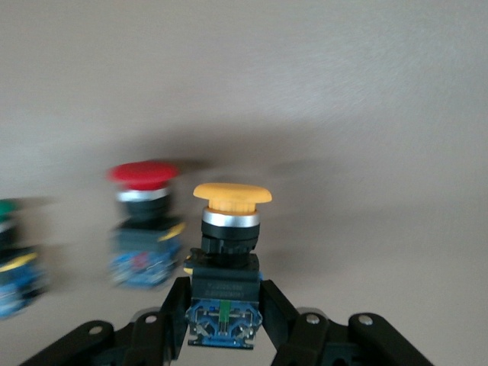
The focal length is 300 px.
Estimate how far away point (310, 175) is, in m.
0.200
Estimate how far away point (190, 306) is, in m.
0.142
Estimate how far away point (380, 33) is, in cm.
17.8
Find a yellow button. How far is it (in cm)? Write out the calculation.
Pixel: (227, 197)
Endpoints: (193, 194), (265, 202)
Size in the image = sqrt((265 - 193)**2 + (202 - 194)**2) = 72 px
Actual size ~ 3.7 cm
Depth = focal length * actual size / size in the image = 300 * 3.7 / 72 = 15.4 cm
